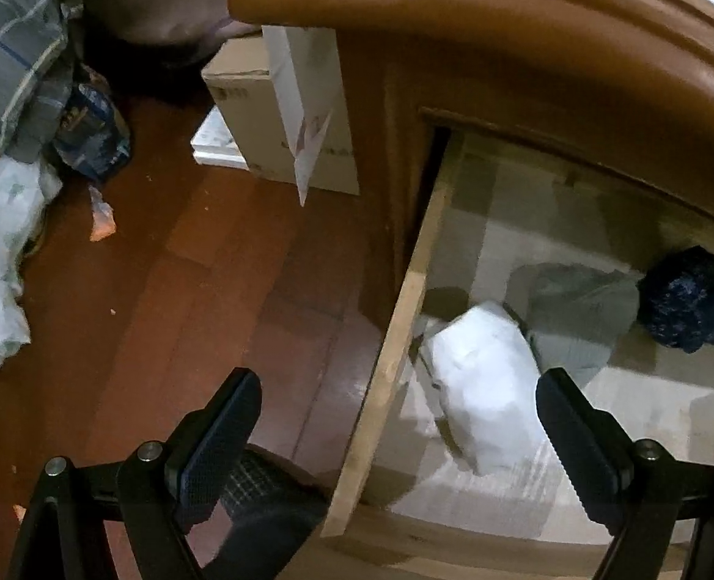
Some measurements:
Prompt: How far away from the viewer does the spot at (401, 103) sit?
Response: 13.4 centimetres.

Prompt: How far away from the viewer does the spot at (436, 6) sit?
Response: 6.1 centimetres.

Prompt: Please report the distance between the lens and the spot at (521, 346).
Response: 20.0 centimetres.

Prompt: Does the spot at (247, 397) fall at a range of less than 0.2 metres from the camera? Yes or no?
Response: Yes.

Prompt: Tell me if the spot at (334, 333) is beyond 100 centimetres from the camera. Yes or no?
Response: No.

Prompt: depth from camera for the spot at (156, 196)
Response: 64.1 centimetres.

